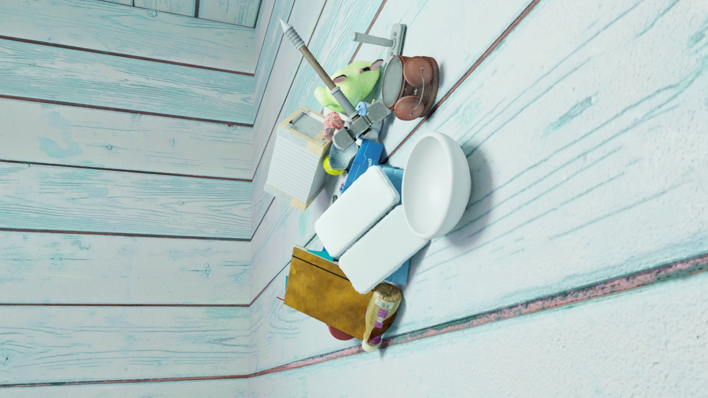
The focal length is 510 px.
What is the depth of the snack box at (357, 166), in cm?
116.6
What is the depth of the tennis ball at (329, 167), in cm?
141.8
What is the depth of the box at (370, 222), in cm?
99.4
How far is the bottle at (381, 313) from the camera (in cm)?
105.5
